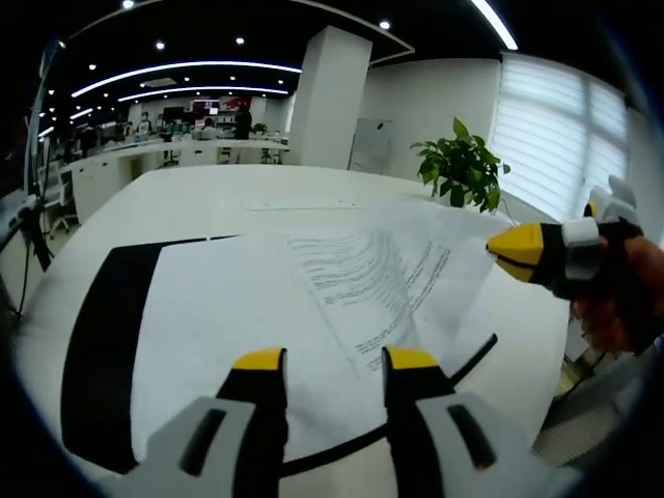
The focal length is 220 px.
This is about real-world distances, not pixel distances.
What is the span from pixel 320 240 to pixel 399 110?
3.364 m

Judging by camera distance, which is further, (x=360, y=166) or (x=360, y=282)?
(x=360, y=166)

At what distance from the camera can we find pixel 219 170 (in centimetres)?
72.6

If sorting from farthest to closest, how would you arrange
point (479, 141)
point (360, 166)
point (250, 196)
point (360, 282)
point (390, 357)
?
point (360, 166) → point (479, 141) → point (250, 196) → point (360, 282) → point (390, 357)

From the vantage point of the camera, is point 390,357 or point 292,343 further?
point 292,343

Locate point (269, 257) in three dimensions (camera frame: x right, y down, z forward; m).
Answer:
(-0.085, 0.012, 0.274)

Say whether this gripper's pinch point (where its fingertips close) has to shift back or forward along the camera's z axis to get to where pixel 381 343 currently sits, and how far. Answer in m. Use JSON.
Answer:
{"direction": "forward", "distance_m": 0.066}

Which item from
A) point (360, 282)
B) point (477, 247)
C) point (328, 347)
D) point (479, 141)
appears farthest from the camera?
point (479, 141)

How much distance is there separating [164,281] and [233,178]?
52.6 centimetres

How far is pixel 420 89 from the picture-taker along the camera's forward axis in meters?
2.378

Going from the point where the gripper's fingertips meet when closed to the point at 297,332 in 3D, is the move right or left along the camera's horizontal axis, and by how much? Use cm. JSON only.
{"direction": "left", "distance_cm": 3.6}

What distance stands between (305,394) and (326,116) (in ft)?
9.569

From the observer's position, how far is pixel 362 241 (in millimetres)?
361

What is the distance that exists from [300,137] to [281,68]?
3004 millimetres

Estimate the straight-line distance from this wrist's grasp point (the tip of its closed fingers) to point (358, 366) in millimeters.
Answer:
58

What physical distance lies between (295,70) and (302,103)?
8.354 ft

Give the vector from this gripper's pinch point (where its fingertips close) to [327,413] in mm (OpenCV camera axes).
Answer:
(-8, 55, 3)

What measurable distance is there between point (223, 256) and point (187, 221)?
15.9 cm

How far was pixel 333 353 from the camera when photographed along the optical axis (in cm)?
16.6

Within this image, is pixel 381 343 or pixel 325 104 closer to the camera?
pixel 381 343

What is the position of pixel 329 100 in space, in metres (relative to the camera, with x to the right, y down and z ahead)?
(-0.066, -1.885, 2.317)

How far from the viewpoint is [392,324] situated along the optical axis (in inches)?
8.08

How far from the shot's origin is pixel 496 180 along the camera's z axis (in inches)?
25.11

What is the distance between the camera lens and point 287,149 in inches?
85.31

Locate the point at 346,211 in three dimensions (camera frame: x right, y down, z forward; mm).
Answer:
(27, -89, 516)

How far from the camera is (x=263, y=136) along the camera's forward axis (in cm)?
447.7

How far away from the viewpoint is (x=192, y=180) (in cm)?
57.7
